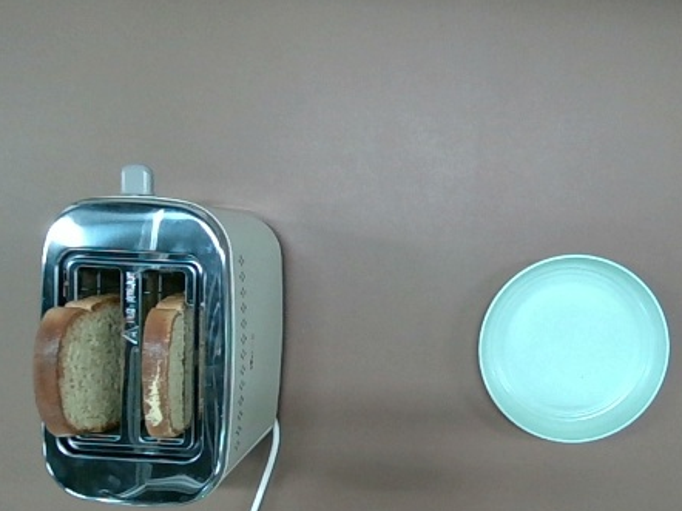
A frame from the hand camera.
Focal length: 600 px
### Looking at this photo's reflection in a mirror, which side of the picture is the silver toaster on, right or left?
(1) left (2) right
2

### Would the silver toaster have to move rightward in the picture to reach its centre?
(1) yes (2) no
1

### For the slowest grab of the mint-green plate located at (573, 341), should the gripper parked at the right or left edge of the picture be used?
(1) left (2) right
1

